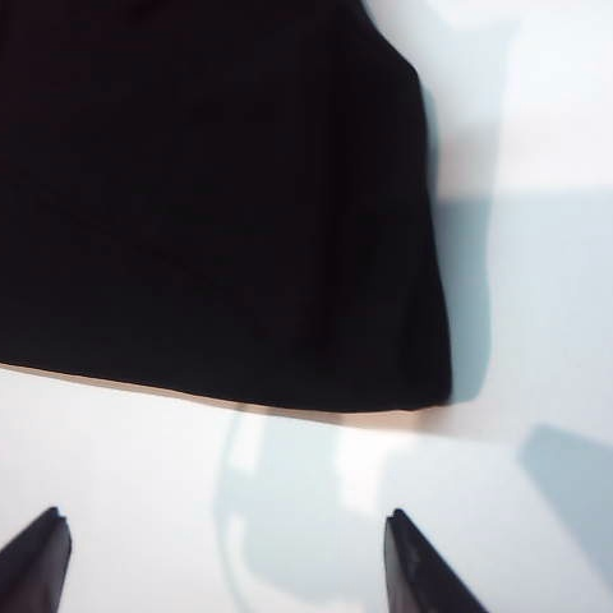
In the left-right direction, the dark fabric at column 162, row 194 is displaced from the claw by 1.8 in left.
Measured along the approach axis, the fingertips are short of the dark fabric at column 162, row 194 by 7.0 in.
